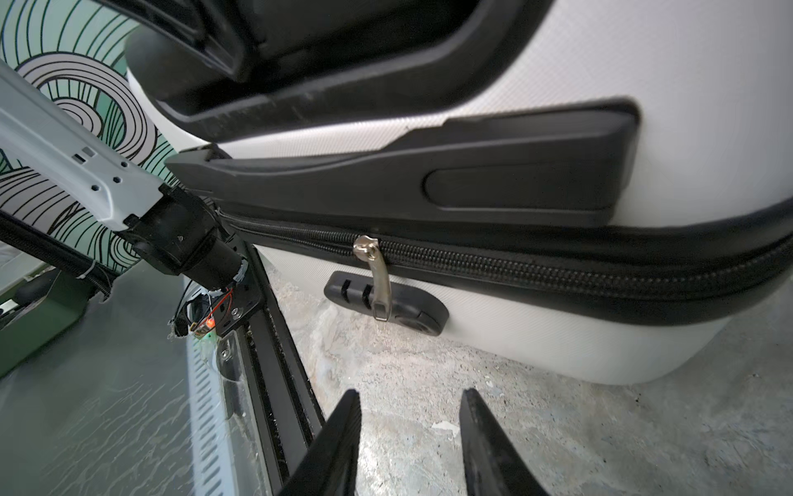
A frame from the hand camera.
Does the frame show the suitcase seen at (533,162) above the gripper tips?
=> Yes.
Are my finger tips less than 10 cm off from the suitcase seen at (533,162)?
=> Yes.
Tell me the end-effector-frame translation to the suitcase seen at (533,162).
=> Right by 3.2 cm, up by 7.4 cm and forward by 0.8 cm.
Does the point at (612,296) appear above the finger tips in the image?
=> Yes.
